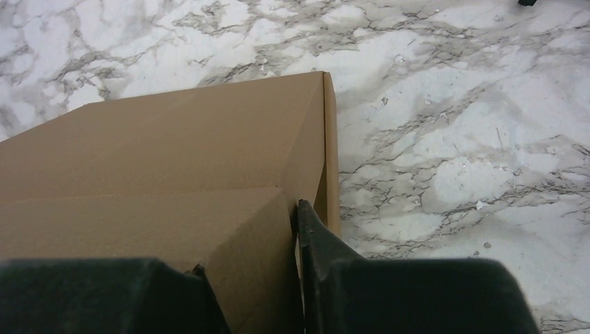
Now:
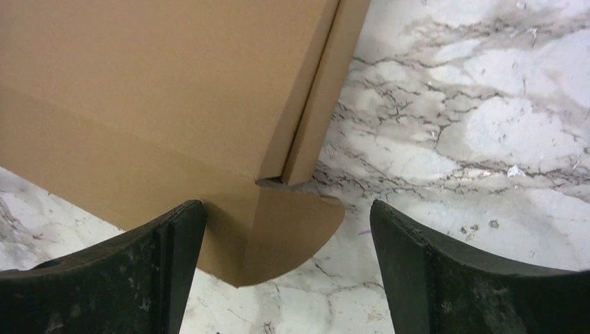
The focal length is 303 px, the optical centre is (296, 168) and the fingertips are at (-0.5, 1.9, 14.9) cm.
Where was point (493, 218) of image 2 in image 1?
[484, 241]
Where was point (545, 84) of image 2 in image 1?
[468, 143]
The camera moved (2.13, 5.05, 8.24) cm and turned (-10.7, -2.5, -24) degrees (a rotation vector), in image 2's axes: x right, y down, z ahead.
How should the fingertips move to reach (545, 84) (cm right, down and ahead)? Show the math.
In image 1: (468, 143)
Lens distortion: small
With the camera's turn undone = (468, 143) rotated by (10.7, 2.5, 24) degrees = (495, 164)
Disparity in y = 164 − 84 = 80 px
Pixels from centre = 164 − 168 = -4 px
Depth = (focal length × move down − pixels from centre × move ahead) ÷ disparity = (303 × 5.05 − (-4) × 8.24) ÷ 80 = (1530.15 − (-32.96)) ÷ 80 = 1563.11 ÷ 80 = 19.5 cm
Right of the camera ≈ 16.2 cm
Down from the camera ≈ -5.5 cm
From the fingertips = (right, down, depth) − fingertips = (16.2, -5.5, 19.5) − (-0.5, 1.9, 14.9) = (16.7, -7.4, 4.6) cm
Between the fingers? no
